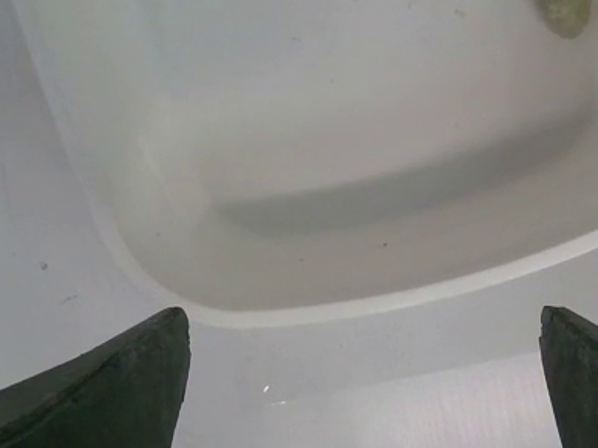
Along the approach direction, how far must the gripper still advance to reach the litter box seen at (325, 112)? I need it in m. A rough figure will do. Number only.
0.18
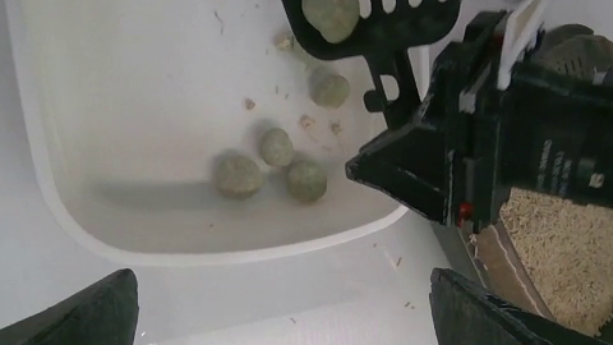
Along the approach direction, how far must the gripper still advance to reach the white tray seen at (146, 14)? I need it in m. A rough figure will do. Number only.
0.26
